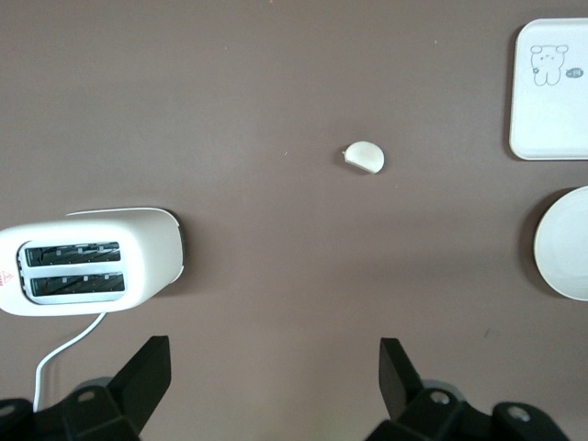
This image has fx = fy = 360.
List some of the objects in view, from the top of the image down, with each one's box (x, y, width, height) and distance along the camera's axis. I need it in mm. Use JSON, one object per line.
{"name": "white rectangular tray", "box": [510, 18, 78, 142], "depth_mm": 591}
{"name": "small white plastic piece", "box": [343, 141, 41, 33], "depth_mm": 578}
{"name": "white plate", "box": [535, 187, 53, 113], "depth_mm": 612}
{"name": "small white plastic piece", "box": [0, 208, 184, 108], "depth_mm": 499}

